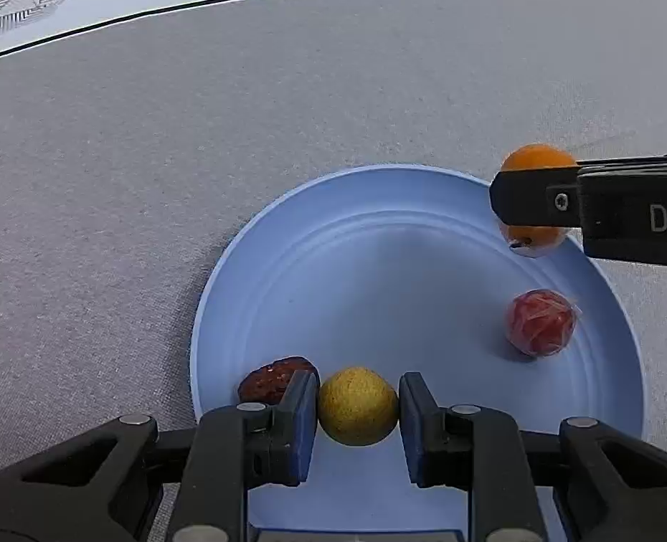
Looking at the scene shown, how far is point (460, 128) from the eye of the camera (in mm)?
318

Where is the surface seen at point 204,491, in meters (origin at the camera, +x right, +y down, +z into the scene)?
(-0.020, 0.033, 0.074)

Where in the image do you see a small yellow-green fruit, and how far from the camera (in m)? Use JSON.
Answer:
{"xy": [356, 404], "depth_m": 0.136}

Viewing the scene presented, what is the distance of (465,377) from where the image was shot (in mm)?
233

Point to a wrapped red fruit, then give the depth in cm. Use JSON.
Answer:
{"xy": [541, 324], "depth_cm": 22.5}

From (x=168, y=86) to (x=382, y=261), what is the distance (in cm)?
17.2

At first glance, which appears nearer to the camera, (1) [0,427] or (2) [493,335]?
(1) [0,427]

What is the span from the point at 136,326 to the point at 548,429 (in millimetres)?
191

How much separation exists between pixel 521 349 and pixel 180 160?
0.199 meters

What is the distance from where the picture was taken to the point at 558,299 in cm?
22.9

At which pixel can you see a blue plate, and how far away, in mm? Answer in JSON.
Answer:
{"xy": [347, 277], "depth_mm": 247}

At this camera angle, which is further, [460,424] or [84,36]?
[84,36]

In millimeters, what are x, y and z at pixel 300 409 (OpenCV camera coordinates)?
(-7, 31, 117)

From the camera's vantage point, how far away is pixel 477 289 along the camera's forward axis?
25.4cm

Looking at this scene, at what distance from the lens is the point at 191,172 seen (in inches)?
10.74

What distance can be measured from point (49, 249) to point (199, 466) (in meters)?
0.200

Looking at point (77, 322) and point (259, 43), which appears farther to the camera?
point (259, 43)

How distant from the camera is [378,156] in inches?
11.69

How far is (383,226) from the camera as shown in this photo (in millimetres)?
256

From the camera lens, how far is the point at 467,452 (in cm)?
9.7

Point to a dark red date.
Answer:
[272,379]
